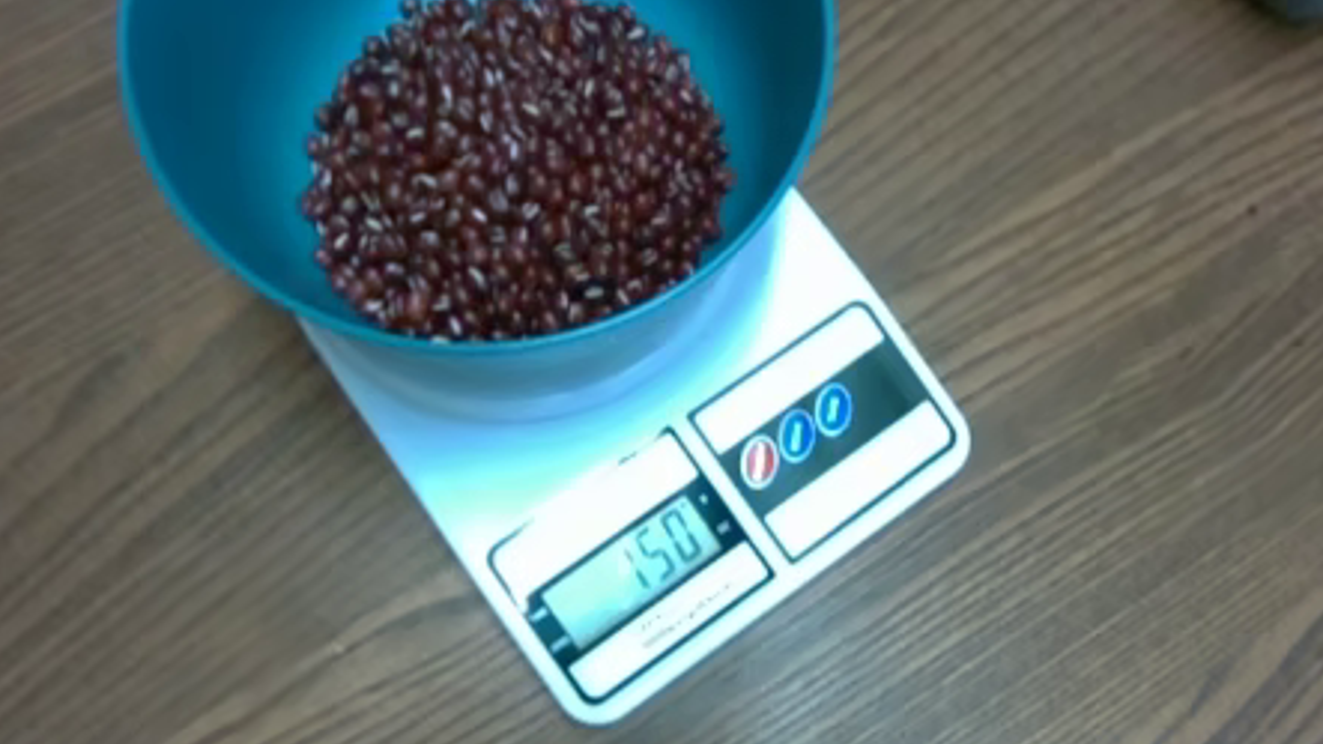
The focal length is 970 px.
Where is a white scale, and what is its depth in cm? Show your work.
Location: (643, 506)
Endpoints: (444, 534), (847, 255)
Size in pixels = √((847 - 444)² + (534 - 255)²) = 490 px
Actual size ≈ 15.3 cm
Distance from the camera = focal length × actual size / size in pixels = 970 × 15.3 / 490 = 30.3 cm
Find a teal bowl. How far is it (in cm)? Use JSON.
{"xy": [240, 34], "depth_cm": 25.8}
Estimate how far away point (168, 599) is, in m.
0.300
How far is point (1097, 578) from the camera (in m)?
0.318
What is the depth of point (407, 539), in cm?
30.8
